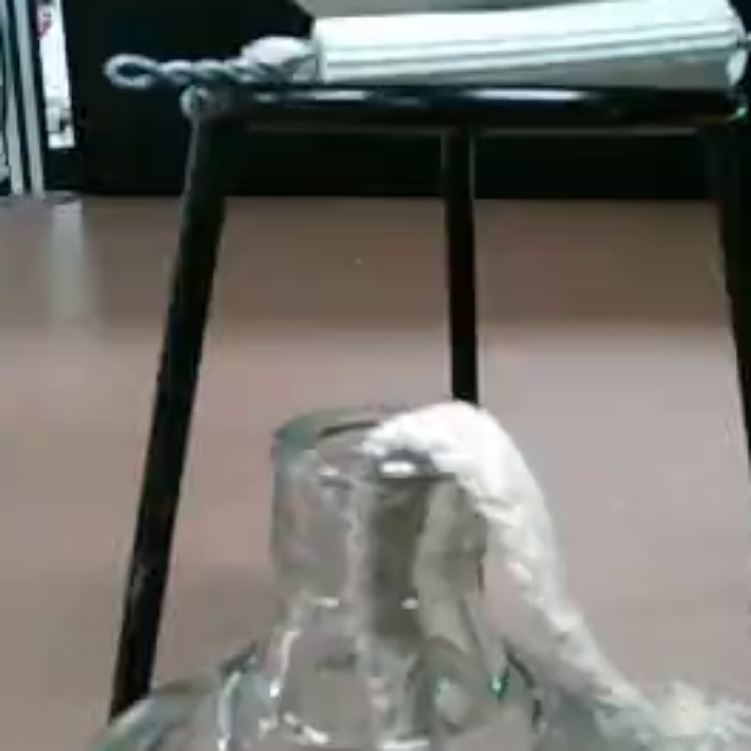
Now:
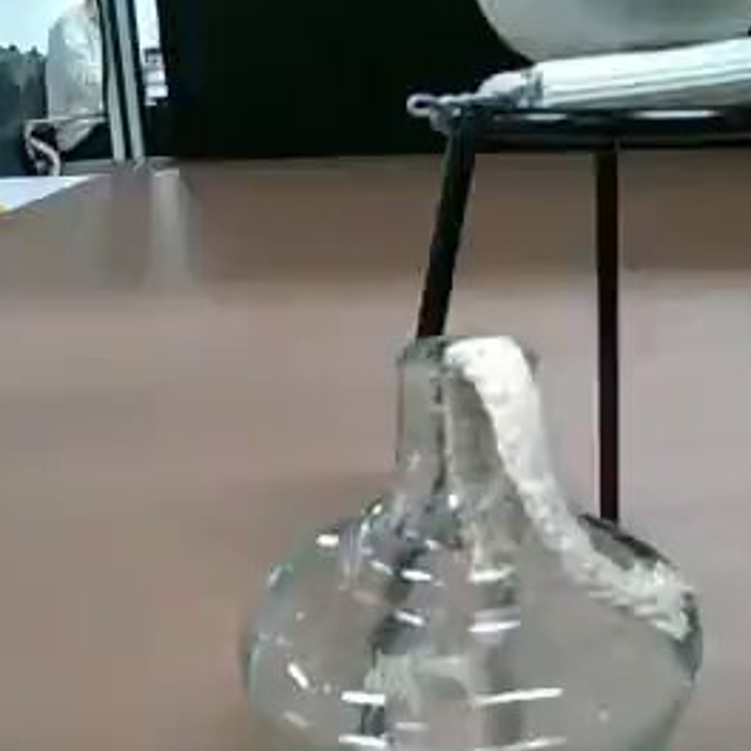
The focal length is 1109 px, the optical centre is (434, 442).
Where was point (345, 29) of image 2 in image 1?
hidden
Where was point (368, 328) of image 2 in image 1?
[238, 381]
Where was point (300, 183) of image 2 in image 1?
hidden
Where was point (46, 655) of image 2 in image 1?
out of view
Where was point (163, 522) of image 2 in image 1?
out of view
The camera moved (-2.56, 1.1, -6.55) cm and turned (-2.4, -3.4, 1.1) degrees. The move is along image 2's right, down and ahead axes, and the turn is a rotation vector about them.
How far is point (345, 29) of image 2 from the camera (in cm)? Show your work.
In image 1: hidden, so can't triangulate
Depth ≈ 134.1 cm
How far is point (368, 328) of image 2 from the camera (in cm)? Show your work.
In image 1: (238, 381)
Lens distortion: small
Without the rotation = (238, 381) rotated by (2.4, 3.4, -1.1) degrees = (303, 338)
Shift in x = 303 - 368 = -65 px
Pixels from centre = 303 - 434 = -131 px
Depth = (focal length · move right - pixels from centre · move ahead) / shift = (1109 · (-2.56) - (-131) · (-6.55)) / (-65) = (-2839.04 - 858.05) / (-65) = -3697.09 / (-65) = 56.9 cm
